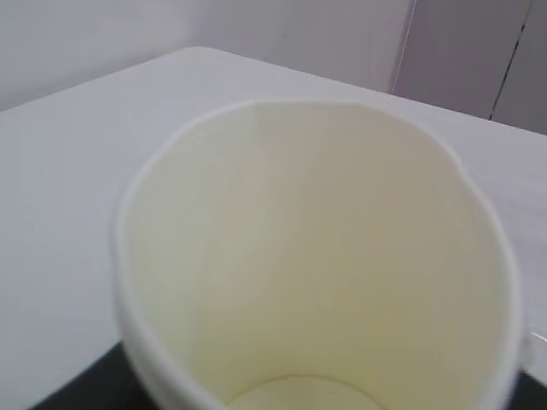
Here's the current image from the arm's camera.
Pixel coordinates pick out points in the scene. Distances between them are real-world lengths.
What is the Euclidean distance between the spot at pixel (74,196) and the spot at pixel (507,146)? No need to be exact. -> Approx. 15 inches.
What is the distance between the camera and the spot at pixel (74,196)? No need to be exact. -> Approx. 13 inches.
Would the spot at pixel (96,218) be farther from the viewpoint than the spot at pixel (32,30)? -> No.
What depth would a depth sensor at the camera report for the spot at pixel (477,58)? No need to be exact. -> Approx. 72 inches.
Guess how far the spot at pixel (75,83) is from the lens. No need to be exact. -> Approx. 20 inches.
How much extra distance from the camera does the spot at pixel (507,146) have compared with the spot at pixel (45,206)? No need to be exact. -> Approx. 7 inches.
